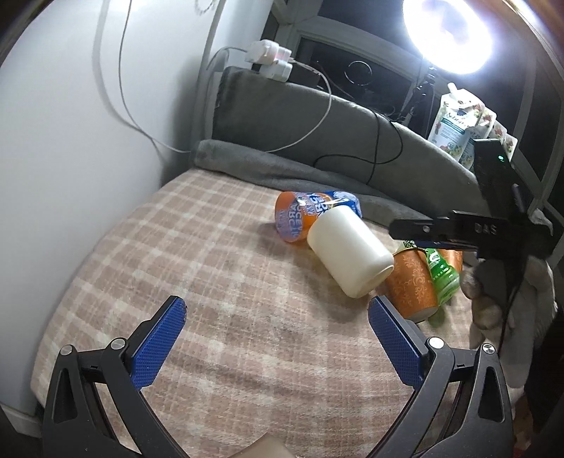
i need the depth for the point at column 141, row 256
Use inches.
Estimated at 8.0 in.
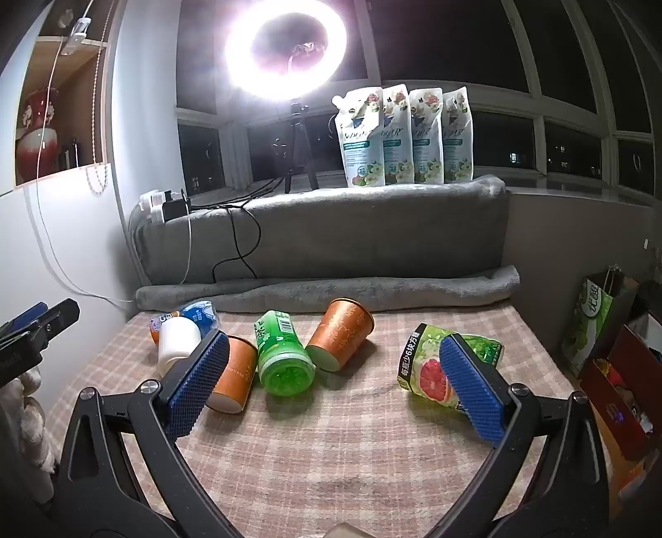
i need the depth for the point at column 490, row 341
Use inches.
Estimated at 8.0 in.
